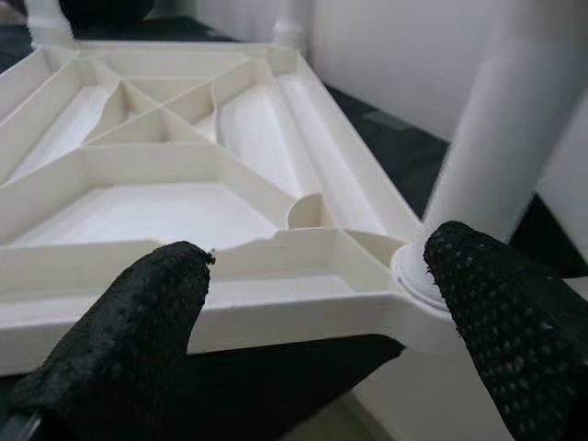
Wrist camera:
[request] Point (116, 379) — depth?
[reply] approx. 2 inches
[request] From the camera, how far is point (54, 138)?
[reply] approx. 13 inches
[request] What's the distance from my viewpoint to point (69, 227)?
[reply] approx. 10 inches
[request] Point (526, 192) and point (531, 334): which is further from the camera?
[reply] point (526, 192)
